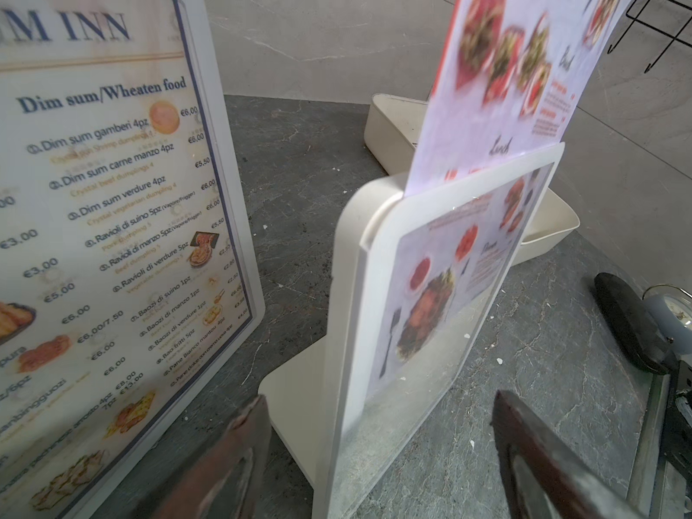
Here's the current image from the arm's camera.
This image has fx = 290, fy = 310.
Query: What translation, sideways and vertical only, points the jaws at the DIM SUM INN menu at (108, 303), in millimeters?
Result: In the plane normal to the approach direction, the tool must move to align with the DIM SUM INN menu at (108, 303) by 126 millimeters to the left and 6 millimeters up.
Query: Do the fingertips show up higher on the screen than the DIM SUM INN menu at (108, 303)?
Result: No.
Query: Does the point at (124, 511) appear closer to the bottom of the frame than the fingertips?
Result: Yes.
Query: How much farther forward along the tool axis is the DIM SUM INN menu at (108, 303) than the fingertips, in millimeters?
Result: Moving straight along its axis, the tool tip reaches the level of the DIM SUM INN menu at (108, 303) after 47 millimeters.
